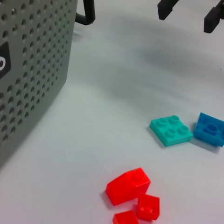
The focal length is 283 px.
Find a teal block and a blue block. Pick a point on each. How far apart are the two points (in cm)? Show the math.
Teal block: at (171, 129), depth: about 29.1 cm
Blue block: at (212, 129), depth: about 30.3 cm
Offset across the image: about 4.7 cm
Depth offset = 30.3 - 29.1 = 1.2 cm
Distance = sqrt(offset across the image^2 + depth offset^2) = sqrt(4.7^2 + 1.2^2) = 4.9 cm
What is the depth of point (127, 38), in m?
0.457
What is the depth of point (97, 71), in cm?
37.4
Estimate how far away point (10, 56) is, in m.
0.185
